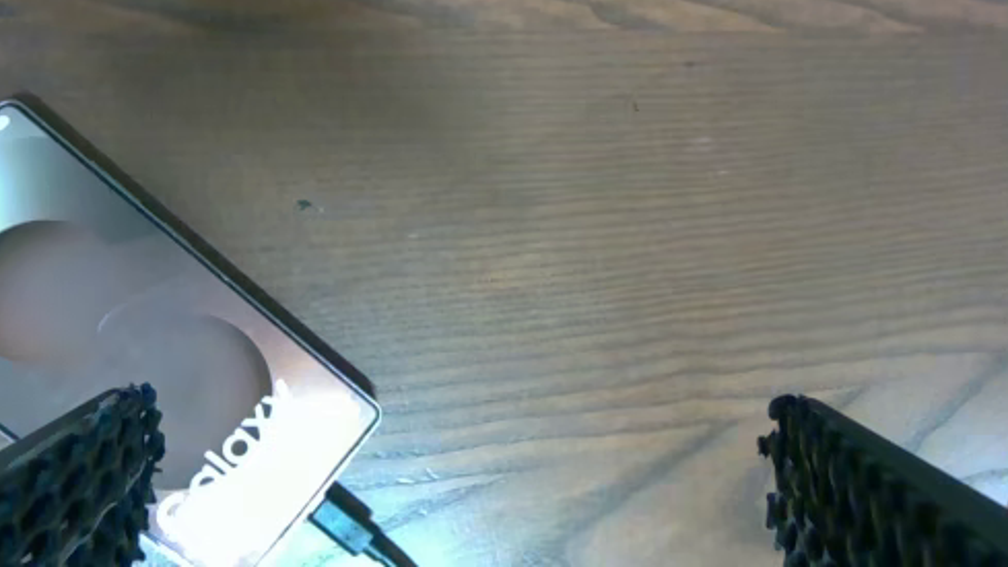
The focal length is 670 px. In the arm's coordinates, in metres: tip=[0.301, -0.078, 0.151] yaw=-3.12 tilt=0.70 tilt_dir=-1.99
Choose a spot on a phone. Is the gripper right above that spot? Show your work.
Phone: at (17, 275)
Spot straight below the gripper: (329, 358)
Gap right in the picture ≈ -0.097 m
Gap up in the picture ≈ 0.026 m
Picture right, in the arm's axes = (cos(yaw), sin(yaw)) = (cos(-3.12), sin(-3.12)) = (-1.000, -0.022)
Picture up, in the arm's axes = (-sin(yaw), cos(yaw)) = (0.022, -1.000)
Move = gap right × picture right + gap up × picture up = -0.097 × (-1.000, -0.022) + 0.026 × (0.022, -1.000) = (0.098, -0.024) m
Target = tip + move = (0.301, -0.078) + (0.098, -0.024) = (0.399, -0.102) m
Distance to move = √(0.098² + (-0.024)²) = 0.101 m
Lined up (within 0.02 m)? 0.101 ≥ 0.02, so no
